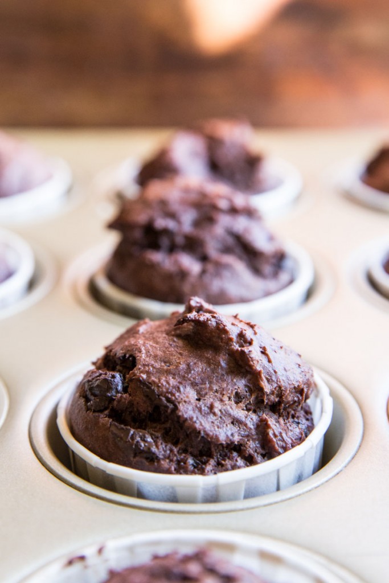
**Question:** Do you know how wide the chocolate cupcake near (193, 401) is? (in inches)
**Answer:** 2.2

